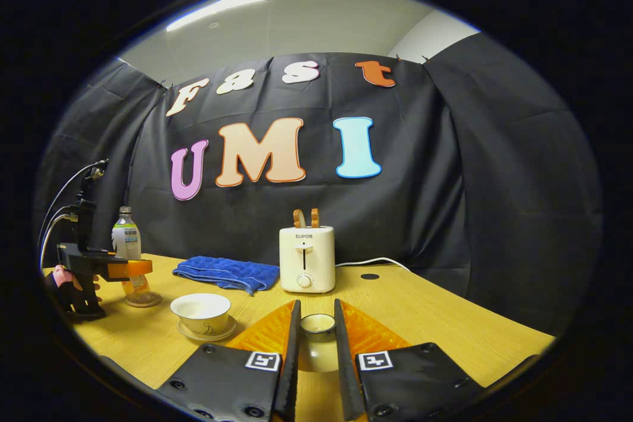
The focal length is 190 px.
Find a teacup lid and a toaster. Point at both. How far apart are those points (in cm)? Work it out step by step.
Teacup lid: at (317, 343), depth: about 10.1 cm
Toaster: at (307, 259), depth: about 40.2 cm
Gap across the image: about 2.4 cm
Depth gap = 40.2 - 10.1 = 30.1 cm
Total distance = sqrt(gap across the image^2 + depth gap^2) = sqrt(2.4^2 + 30.1^2) = 30.2 cm
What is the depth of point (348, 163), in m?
0.689
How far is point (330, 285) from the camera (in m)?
0.411
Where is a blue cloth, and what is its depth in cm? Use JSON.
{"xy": [227, 273], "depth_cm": 46.0}
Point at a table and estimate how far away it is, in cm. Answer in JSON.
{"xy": [444, 322], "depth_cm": 21.3}
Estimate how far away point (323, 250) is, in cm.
40.4
